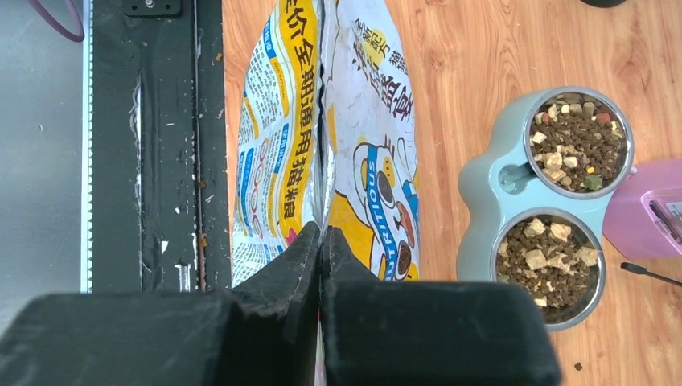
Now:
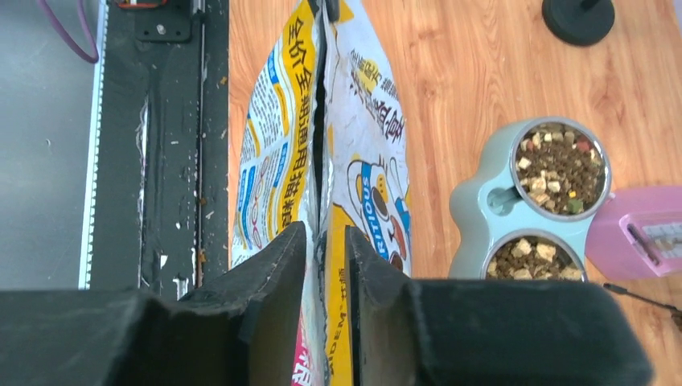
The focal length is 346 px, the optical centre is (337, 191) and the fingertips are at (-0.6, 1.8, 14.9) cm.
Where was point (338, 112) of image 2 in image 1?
[341, 90]
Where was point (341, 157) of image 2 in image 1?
[346, 141]
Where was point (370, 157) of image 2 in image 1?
[376, 138]
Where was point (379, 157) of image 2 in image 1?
[385, 138]
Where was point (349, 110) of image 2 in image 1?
[353, 88]
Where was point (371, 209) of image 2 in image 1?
[375, 197]
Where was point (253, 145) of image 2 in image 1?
[251, 125]
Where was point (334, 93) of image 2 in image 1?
[335, 69]
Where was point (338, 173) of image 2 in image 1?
[343, 159]
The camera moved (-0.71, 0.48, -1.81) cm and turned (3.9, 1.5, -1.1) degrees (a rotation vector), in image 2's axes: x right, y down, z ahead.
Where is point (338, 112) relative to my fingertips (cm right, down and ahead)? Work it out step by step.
Same point in image 1: (341, 90)
Lens distortion: small
Without the rotation = (341, 90) rotated by (-3.9, -1.5, 1.1) degrees = (334, 115)
Disparity in x = 334 − 338 = -4 px, too small to triangulate
Depth ≈ 19.8 cm
Right of the camera = (x − centre x) × depth ÷ focal length = (338 − 337) × 19.8 ÷ 346 = 0.1 cm
Down from the camera = (y − centre y) × depth ÷ focal length = (112 − 191) × 19.8 ÷ 346 = -4.5 cm
Offset = (right, down, depth) − fingertips = (0.1, -4.5, 19.8) − (-0.6, 1.8, 14.9) = (0.7, -6.3, 4.9) cm
Between the fingers? no
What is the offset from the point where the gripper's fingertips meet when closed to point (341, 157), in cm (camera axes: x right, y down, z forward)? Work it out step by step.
Same point in image 1: (346, 141)
Lens distortion: small
Without the rotation = (346, 141) rotated by (-3.9, -1.5, 1.1) degrees = (338, 165)
Disparity in y = 165 − 157 = 8 px, too small to triangulate
Depth ≈ 20.1 cm
Right of the camera = (x − centre x) × depth ÷ focal length = (341 − 337) × 20.1 ÷ 346 = 0.2 cm
Down from the camera = (y − centre y) × depth ÷ focal length = (157 − 191) × 20.1 ÷ 346 = -2.0 cm
Offset = (right, down, depth) − fingertips = (0.2, -2.0, 20.1) − (-0.6, 1.8, 14.9) = (0.8, -3.8, 5.2) cm
Between the fingers? no
